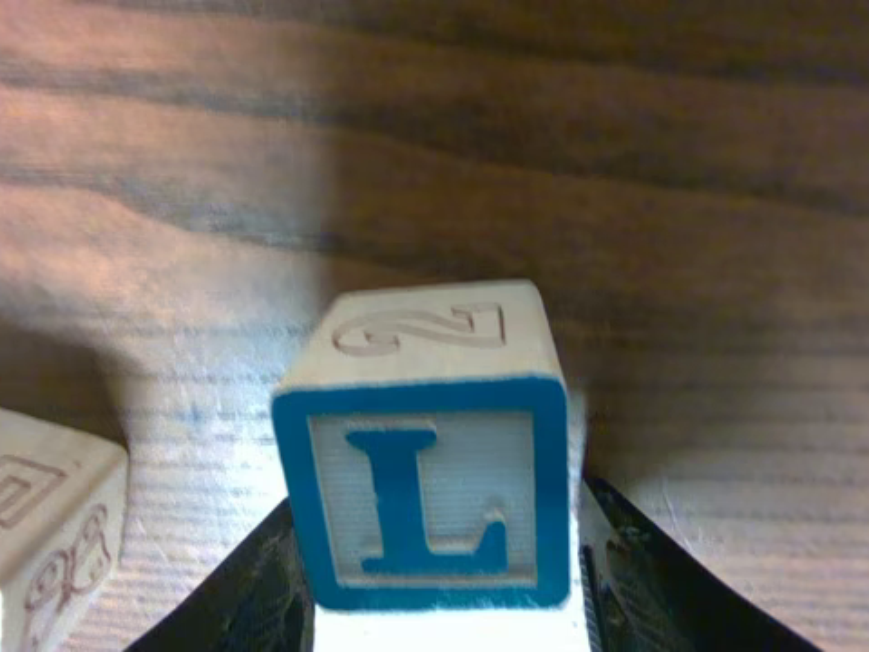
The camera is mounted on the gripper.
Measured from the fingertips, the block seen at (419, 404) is 0.045 m away.
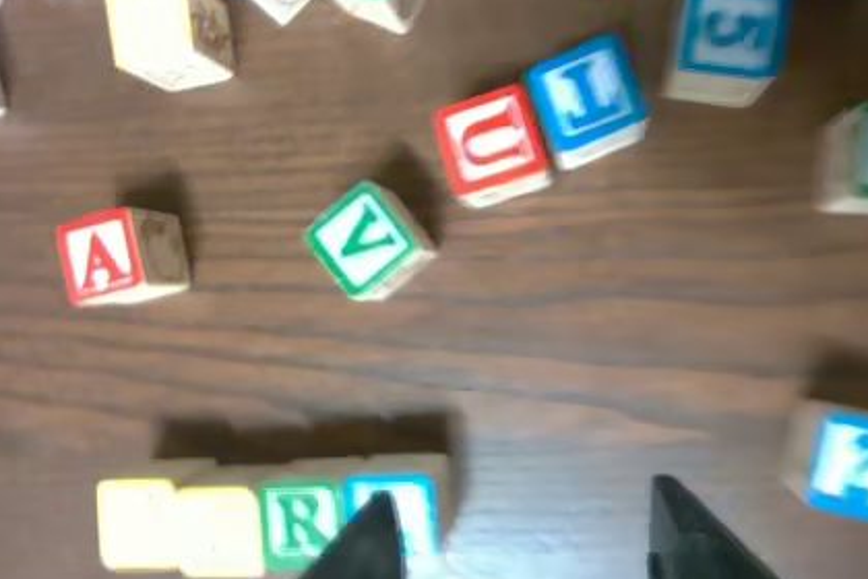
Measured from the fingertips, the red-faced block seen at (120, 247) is 0.201 m away.
